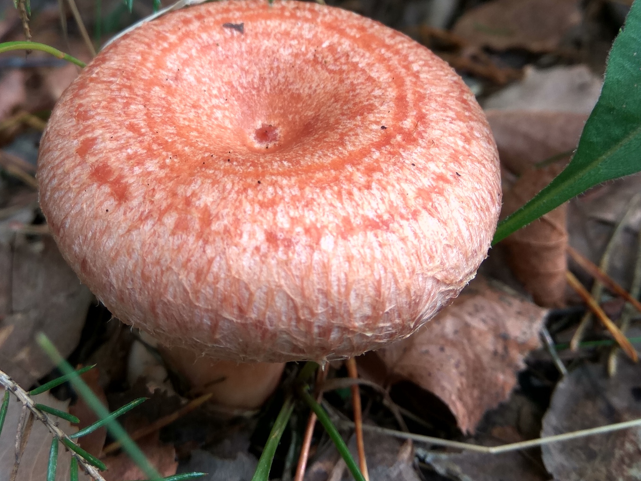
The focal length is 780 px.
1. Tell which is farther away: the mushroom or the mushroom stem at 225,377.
The mushroom stem.
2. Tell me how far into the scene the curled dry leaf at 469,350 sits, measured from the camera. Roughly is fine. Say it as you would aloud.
Thirteen centimetres.
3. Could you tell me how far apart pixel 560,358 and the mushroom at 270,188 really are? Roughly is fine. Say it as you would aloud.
Seven centimetres.
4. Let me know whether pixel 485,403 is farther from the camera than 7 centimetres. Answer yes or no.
Yes.
